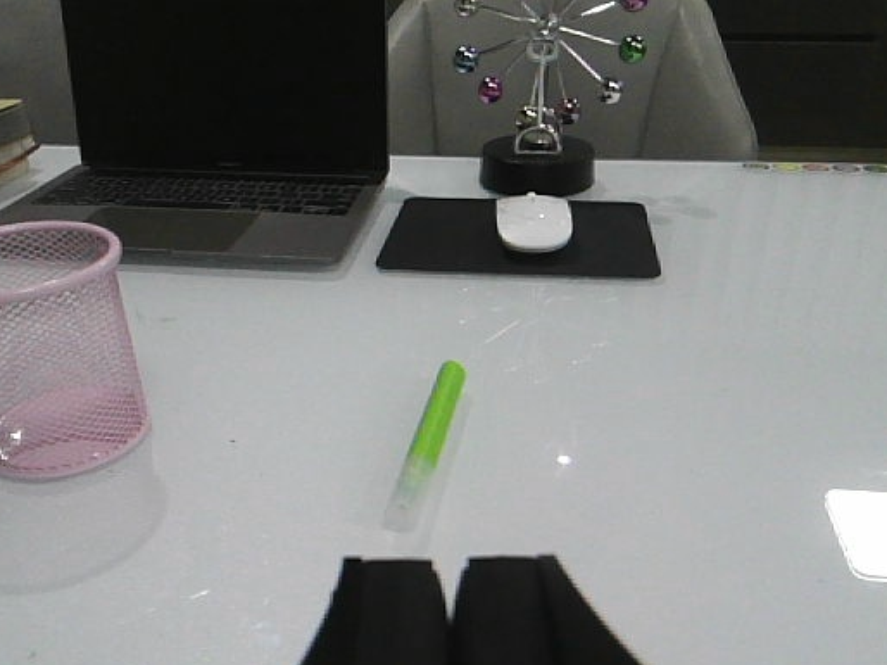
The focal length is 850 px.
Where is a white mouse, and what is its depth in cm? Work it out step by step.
Location: (530, 223)
Endpoints: (496, 222), (573, 222)
Apparent size = 573 − 496 = 77 px
True size ≈ 5.8 cm
Distance from the camera = focal length × true size ÷ apparent size = 850 × 5.8 ÷ 77 = 64.0 cm
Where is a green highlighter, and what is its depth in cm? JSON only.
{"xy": [430, 439], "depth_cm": 41.7}
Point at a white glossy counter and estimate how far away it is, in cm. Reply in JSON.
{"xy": [718, 346], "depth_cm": 51.9}
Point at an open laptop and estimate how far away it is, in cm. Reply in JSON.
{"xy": [216, 118], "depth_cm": 79.5}
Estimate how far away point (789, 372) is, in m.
0.49
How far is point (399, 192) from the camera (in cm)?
78.1
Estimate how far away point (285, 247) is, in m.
0.64
